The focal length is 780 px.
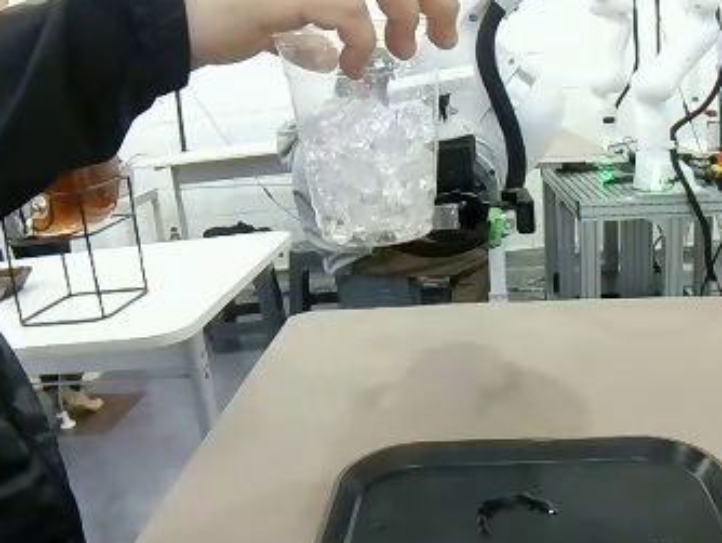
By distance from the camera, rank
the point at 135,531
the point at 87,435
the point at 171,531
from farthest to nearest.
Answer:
the point at 87,435 > the point at 135,531 > the point at 171,531

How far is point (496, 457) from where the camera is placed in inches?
21.35

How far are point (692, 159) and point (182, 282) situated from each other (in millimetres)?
2104

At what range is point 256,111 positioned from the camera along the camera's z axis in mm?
4125

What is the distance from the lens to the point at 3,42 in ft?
1.052

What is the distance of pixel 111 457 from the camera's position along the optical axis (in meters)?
2.651

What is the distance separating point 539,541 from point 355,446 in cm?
19.0

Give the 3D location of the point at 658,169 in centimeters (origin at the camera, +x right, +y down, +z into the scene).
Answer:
(95.0, -34.9, 238.9)

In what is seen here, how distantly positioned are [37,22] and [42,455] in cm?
34.6

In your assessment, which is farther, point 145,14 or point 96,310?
point 96,310

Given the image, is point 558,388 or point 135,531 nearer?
point 558,388

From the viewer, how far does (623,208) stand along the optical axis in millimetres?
2325

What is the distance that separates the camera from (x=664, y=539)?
428mm

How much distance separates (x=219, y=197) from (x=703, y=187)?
2377 millimetres

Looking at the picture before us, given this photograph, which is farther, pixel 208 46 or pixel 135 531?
pixel 135 531

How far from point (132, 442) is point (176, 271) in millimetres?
1767

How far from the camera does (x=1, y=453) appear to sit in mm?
489

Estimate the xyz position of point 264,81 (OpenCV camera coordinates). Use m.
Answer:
(-0.517, -1.021, 4.077)

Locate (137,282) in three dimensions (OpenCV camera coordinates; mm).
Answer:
(-338, 10, 1149)

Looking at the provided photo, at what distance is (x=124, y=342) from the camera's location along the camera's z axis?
35.57 inches

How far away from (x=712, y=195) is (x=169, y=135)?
2.913 meters

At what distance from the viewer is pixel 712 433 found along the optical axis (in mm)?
557

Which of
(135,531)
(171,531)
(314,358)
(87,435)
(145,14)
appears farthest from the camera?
(87,435)
